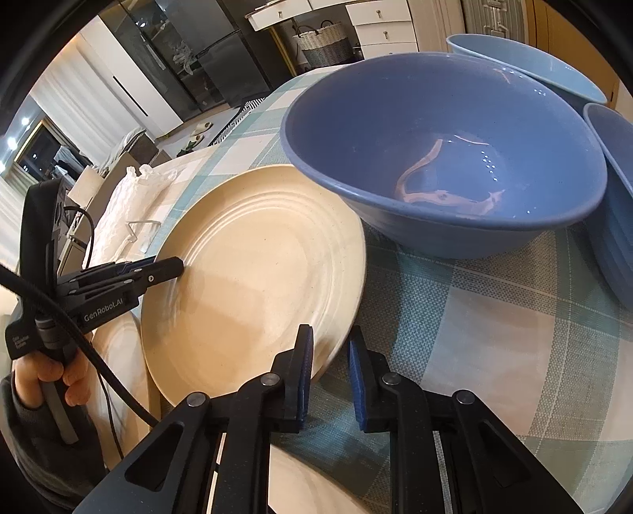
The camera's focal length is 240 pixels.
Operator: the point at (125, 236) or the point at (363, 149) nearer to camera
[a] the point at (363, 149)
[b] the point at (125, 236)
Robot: [a] the point at (363, 149)
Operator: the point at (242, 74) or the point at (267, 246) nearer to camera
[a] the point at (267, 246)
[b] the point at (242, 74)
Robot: [a] the point at (267, 246)
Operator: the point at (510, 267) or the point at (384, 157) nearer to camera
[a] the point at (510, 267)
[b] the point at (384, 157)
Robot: [a] the point at (510, 267)
